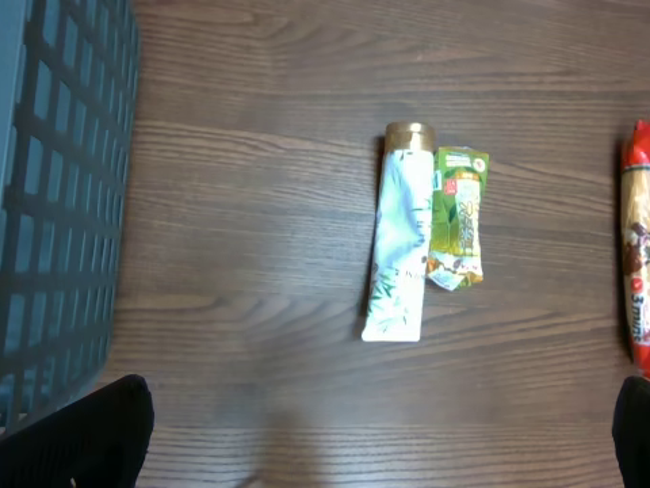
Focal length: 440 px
With respect to the fingers, the green packet at (459, 163) is located on the right.
In the gripper's forward direction, the gap from the tips to the green packet at (459, 163) measures 13.9 inches.
